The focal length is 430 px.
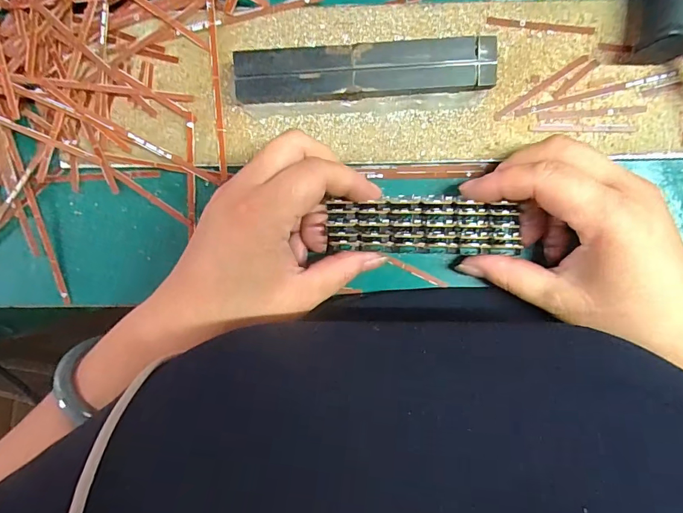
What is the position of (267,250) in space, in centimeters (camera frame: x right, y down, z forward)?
(-3.4, -0.3, 20.6)

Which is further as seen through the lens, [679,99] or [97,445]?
[679,99]

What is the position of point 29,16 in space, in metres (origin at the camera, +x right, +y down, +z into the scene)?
(-0.178, -0.137, 0.256)

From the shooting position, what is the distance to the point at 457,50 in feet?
0.729

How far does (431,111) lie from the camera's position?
0.244 meters

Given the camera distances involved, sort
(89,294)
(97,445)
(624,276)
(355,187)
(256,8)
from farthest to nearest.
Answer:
(89,294)
(256,8)
(355,187)
(624,276)
(97,445)

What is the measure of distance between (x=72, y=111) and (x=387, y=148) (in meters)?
0.185

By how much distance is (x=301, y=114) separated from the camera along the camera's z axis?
0.831ft

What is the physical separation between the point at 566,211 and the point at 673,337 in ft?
0.250

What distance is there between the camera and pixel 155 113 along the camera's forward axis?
261 mm

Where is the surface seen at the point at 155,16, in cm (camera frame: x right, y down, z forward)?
(-10.7, -13.9, 25.5)

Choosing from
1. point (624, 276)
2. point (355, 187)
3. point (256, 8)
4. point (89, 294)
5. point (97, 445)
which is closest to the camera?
point (97, 445)

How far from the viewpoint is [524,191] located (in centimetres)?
20.4

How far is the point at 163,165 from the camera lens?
0.264 m

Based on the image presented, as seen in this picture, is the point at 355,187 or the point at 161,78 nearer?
the point at 355,187

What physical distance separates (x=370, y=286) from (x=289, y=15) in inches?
6.54

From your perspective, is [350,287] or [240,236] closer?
[240,236]

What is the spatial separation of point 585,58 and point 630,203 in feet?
0.333

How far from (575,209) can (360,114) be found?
0.128 meters

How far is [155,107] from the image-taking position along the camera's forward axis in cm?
26.0

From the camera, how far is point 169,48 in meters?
0.258

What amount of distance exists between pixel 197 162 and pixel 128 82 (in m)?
0.059

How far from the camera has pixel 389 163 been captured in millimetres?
252
